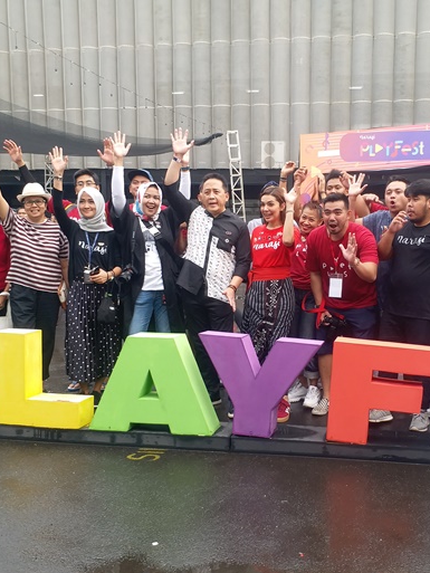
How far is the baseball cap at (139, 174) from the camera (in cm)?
500.0
